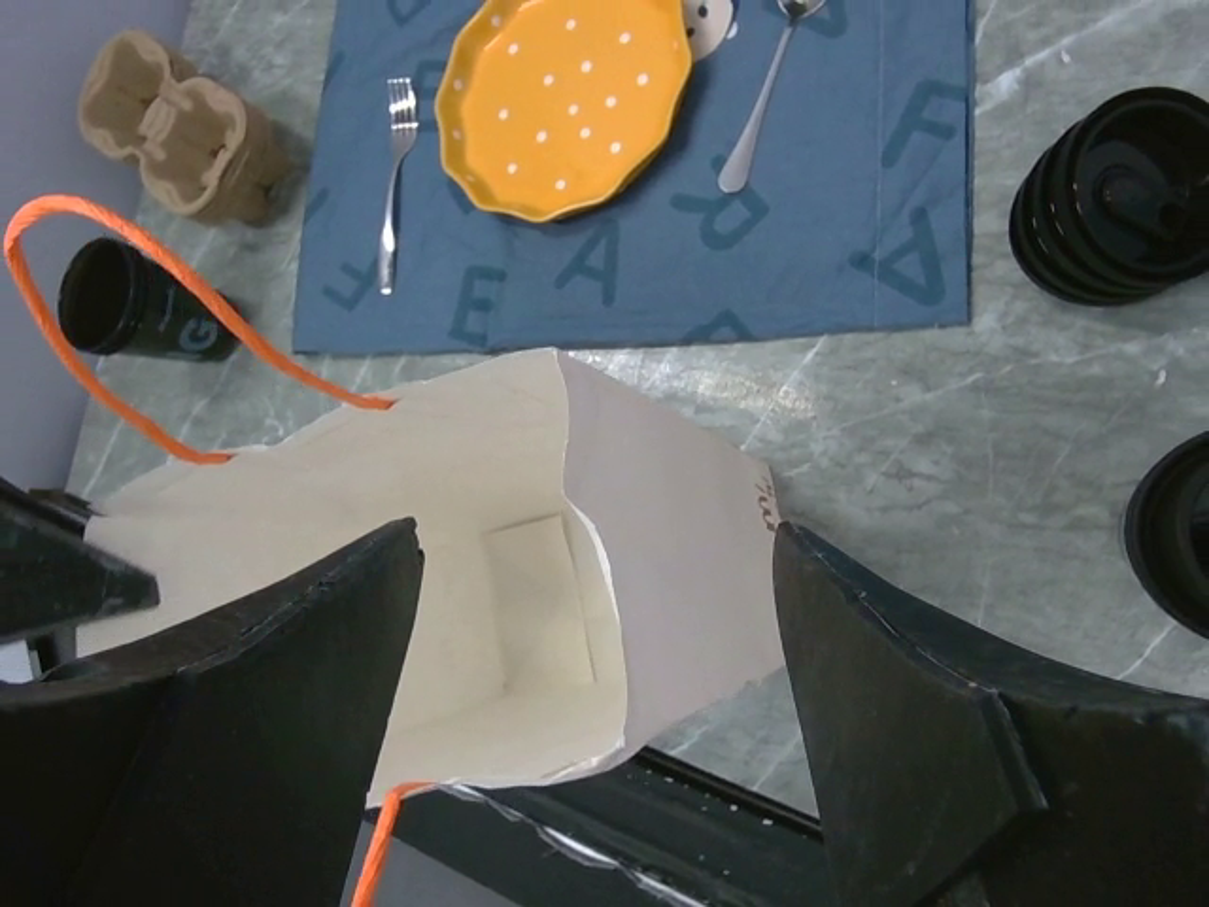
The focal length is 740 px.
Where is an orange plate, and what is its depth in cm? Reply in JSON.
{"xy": [560, 89], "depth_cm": 52.3}
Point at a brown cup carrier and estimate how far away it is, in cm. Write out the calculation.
Position in the image: (203, 150)
Edges: (145, 188), (218, 83)
Span in the image = √((218 - 145)² + (188 - 83)²) = 128 px
Physical span ≈ 10.6 cm
Distance = focal length · physical span / span in the image = 740 · 10.6 / 128 = 61.3 cm
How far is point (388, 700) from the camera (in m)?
0.131
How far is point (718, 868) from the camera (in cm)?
43.3
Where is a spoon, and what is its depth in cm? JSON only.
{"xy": [732, 178], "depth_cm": 47.4}
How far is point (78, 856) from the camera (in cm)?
6.1
